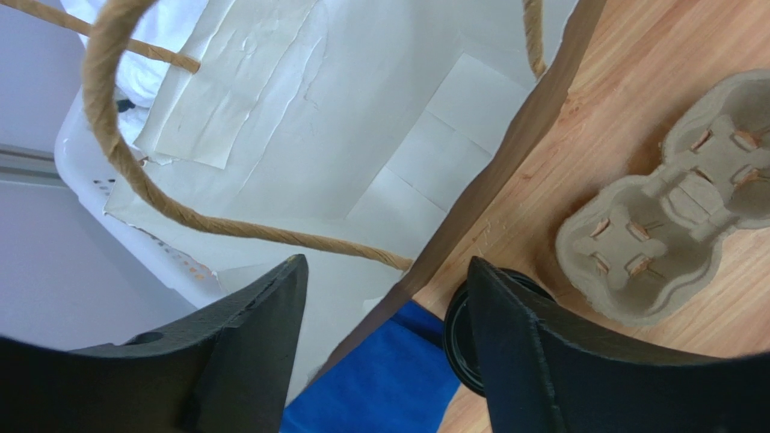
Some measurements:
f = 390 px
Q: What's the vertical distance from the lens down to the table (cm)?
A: 38.8cm
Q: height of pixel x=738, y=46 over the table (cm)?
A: 0.0cm
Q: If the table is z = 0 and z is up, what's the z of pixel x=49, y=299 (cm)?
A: 9.3cm
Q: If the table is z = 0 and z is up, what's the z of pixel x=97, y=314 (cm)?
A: 6.1cm
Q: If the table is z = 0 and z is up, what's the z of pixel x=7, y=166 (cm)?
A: 8.4cm
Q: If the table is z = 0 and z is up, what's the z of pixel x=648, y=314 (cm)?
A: 3.6cm
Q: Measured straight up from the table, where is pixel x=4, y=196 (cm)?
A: 8.8cm
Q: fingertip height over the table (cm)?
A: 24.3cm
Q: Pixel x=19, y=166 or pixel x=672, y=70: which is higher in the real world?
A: Pixel x=19, y=166
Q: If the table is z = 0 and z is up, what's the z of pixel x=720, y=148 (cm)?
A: 1.6cm
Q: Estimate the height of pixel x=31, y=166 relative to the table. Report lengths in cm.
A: 6.4cm
